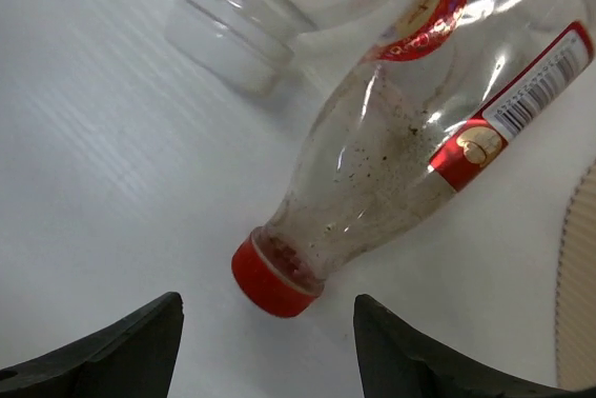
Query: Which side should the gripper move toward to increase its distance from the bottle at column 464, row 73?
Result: left
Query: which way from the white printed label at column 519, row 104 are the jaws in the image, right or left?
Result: left
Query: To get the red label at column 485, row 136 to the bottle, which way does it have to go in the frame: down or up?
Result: up
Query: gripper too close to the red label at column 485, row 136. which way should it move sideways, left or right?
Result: left
